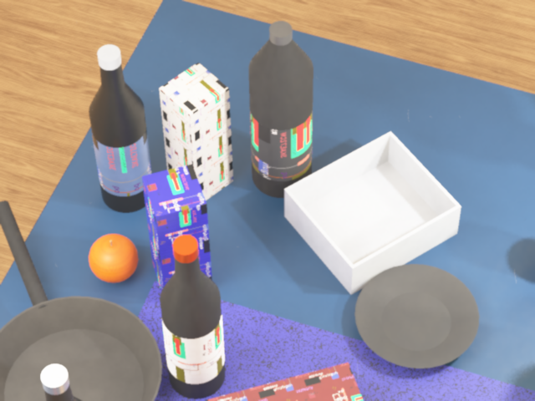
How much distance separates the camera from the bottle seen at x=119, y=136 (meters)? Answer in JSON.
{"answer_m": 2.16}
Report the depth value at the box seen at x=175, y=217. Report lengths in meters. Answer in JSON.
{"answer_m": 2.05}
how far away is the bin seen at x=371, y=211 from the camera in this shot
Report lengths in meters. Answer in JSON.
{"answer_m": 2.29}
What's the range from the camera to pixel x=486, y=244 (meters)? Answer in JSON.
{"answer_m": 2.25}
Guess how far pixel x=349, y=264 is from the lens. Report lengths in meters. Answer in JSON.
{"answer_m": 2.16}
how far between pixel x=388, y=216 and the bottle seen at x=119, y=136
Report lengths in meters. Answer in JSON.
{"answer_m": 0.41}
Next, the distance between the box seen at x=175, y=217 and pixel x=317, y=392. Report lengths in meters. Answer in JSON.
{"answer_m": 0.29}
Find the distance between pixel x=388, y=216 and the camera. Report lengths in meters. Answer in JSON.
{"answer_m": 2.28}
